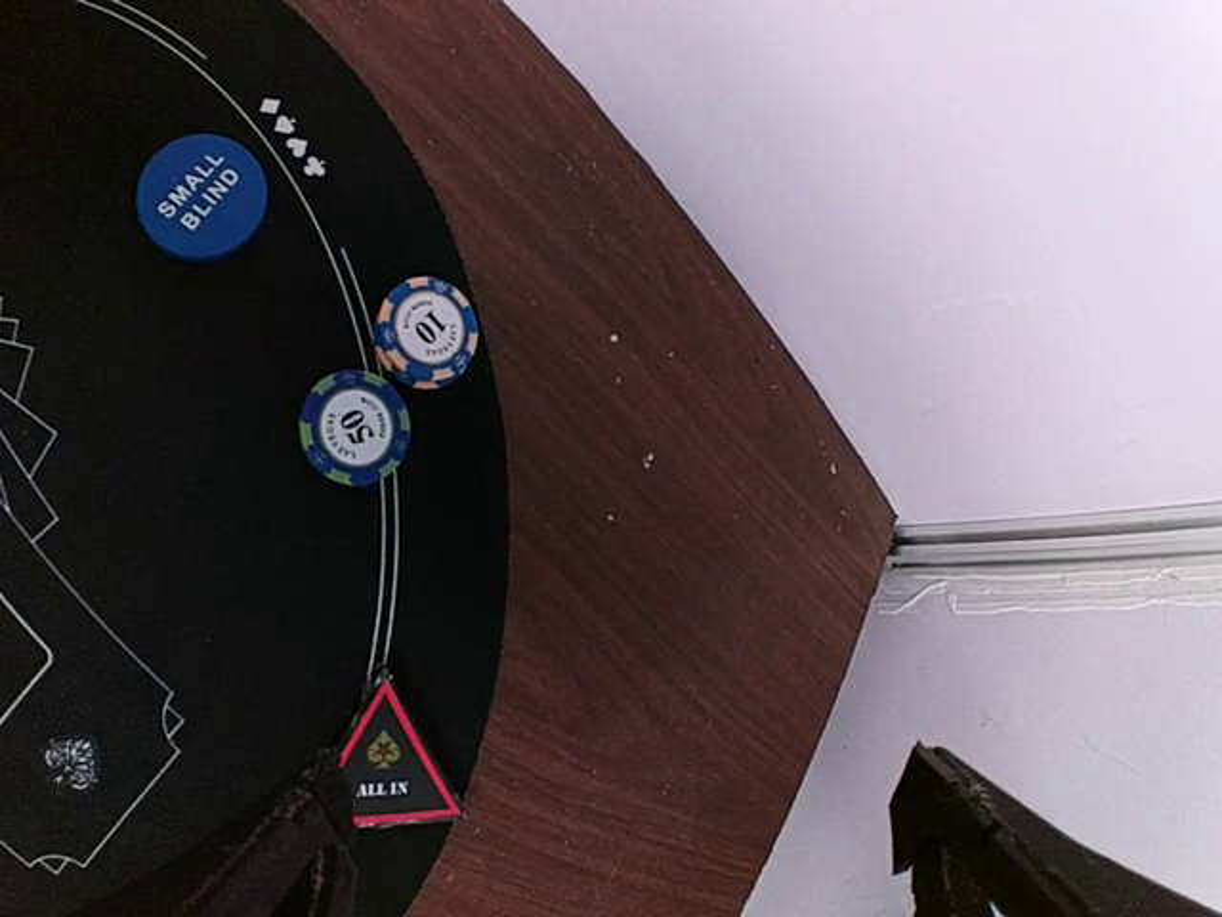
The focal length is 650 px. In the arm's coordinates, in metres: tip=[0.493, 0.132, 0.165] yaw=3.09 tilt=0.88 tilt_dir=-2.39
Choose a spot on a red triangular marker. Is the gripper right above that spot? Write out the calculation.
Red triangular marker: pixel (398, 770)
Spot straight below the gripper: (355, 673)
Error right in the picture ~ 0.011 m
Error up in the picture ~ -0.034 m
Picture right, in the arm's axes = (cos(yaw), sin(yaw)) = (cos(3.09), sin(3.09)) = (-0.999, 0.052)
Picture up, in the arm's axes = (-sin(yaw), cos(yaw)) = (-0.052, -0.999)
Move = error right * picture right + error up * picture up = 0.011 * (-0.999, 0.052) + (-0.034) * (-0.052, -0.999) = (-0.009, 0.035) m
Target = tip + move = (0.493, 0.132) + (-0.009, 0.035) = (0.484, 0.167) m
Length of the move = sqrt((-0.009)**2 + 0.035**2) = 0.036 m
Lined up (within 0.02 m)? 0.036 >= 0.02, so no
